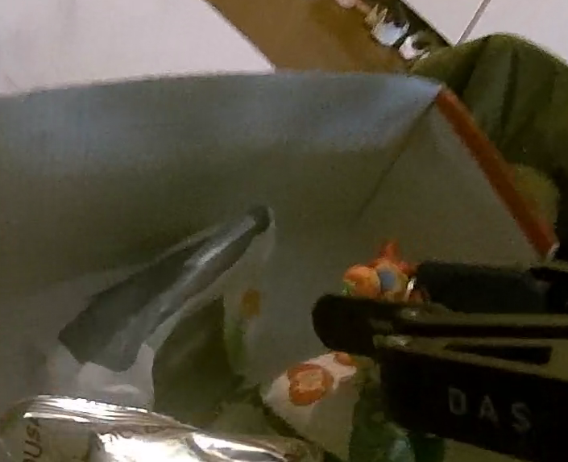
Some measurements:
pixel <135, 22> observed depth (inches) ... 16.2
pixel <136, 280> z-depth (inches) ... 8.4
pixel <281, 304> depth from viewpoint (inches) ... 11.5
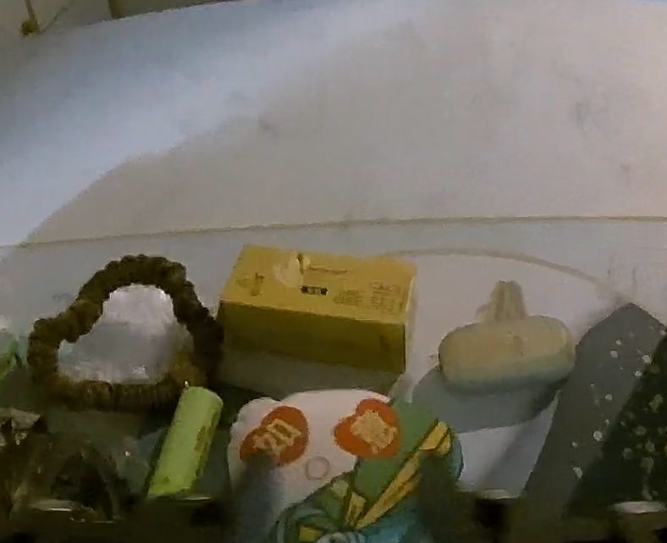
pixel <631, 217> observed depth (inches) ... 11.3
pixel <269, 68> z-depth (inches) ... 16.6
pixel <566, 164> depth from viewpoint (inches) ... 12.5
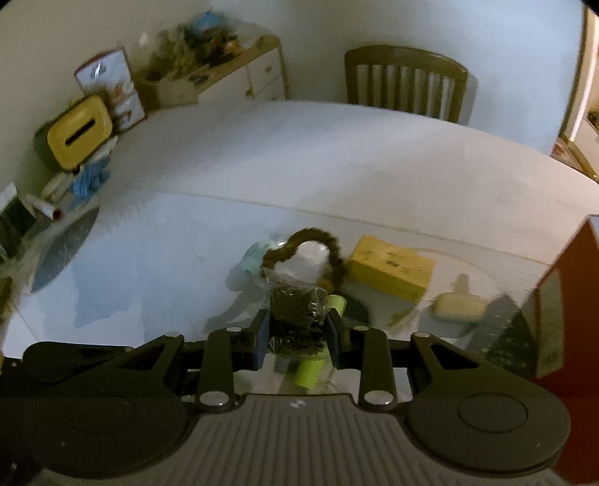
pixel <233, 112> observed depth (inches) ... 20.7
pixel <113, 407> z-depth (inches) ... 1.7
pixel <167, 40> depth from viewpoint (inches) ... 28.2
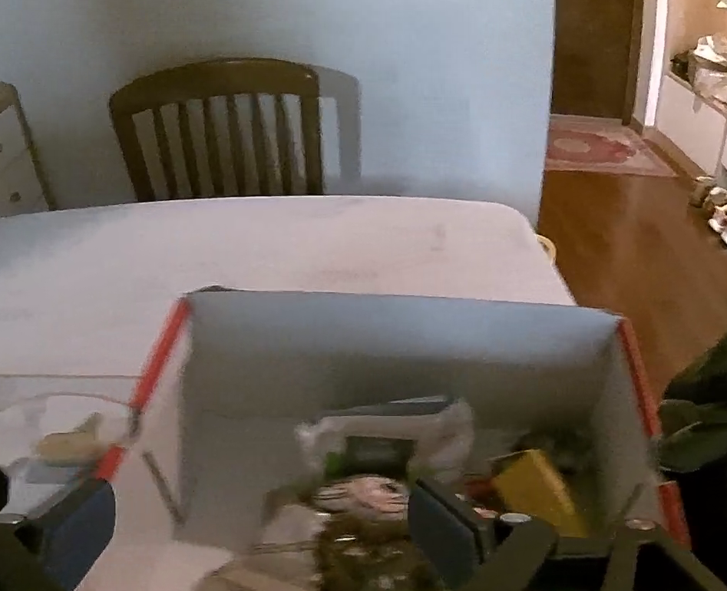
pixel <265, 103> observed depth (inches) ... 46.1
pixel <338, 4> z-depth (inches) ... 44.4
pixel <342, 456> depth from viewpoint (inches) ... 13.3
